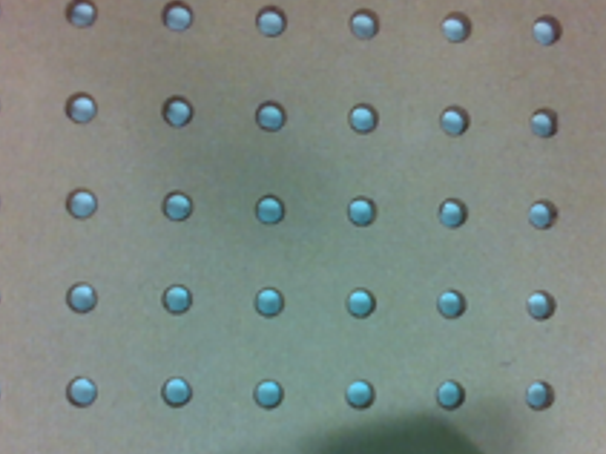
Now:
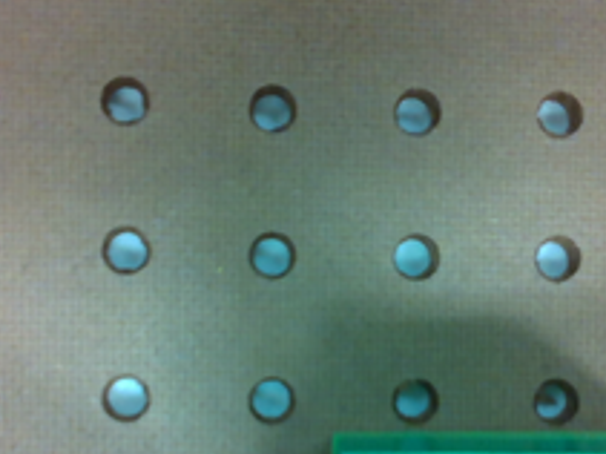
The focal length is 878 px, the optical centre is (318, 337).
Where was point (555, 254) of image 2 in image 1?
[451, 389]
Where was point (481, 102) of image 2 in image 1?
[401, 296]
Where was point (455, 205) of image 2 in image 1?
[385, 361]
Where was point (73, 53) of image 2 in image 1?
[144, 270]
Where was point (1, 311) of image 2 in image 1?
[99, 431]
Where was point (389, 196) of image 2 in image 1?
[343, 356]
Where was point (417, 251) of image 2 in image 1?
[362, 388]
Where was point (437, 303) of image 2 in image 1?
[374, 423]
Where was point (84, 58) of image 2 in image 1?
[151, 273]
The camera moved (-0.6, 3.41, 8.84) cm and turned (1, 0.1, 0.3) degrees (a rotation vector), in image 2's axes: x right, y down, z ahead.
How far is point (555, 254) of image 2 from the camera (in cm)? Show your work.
Same point in image 1: (451, 389)
Lens distortion: small
With the camera's turn undone = (451, 389) rotated by (-1, -0.1, -0.3) degrees = (450, 404)
Shift in y = 404 - 254 = 150 px
Pixels from centre = 404 - 337 = 67 px
Depth = (focal length · move down - pixels from centre · move ahead) / shift = (878 · 3.41 - 67 · 8.84) / 150 = (2993.98 - 592.28) / 150 = 2401.7 / 150 = 16.0 cm
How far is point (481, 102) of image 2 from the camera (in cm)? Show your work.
Same point in image 1: (401, 296)
Lens distortion: small
With the camera's turn undone = (401, 296) rotated by (-1, -0.1, -0.3) degrees = (399, 311)
Shift in y = 311 - 102 = 209 px
Pixels from centre = 311 - 337 = -26 px
Depth = (focal length · move down - pixels from centre · move ahead) / shift = (878 · 3.41 - (-26) · 8.84) / 209 = (2993.98 - (-229.84)) / 209 = 3223.82 / 209 = 15.4 cm
